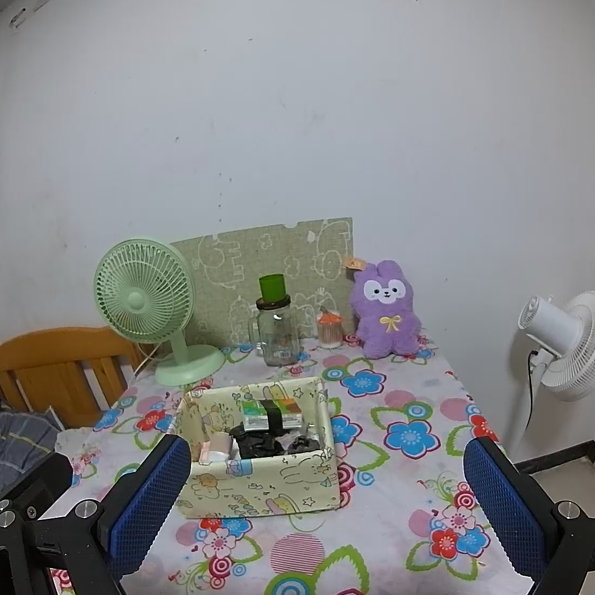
Input: To bring the white floor fan into the middle of the view after focusing on the purple plush rabbit, should I tell the operator to pan right or left?
Output: Right.
Input: In a mirror-image copy of this picture, where would the purple plush rabbit be relative to the white floor fan: left or right?
Output: Right.
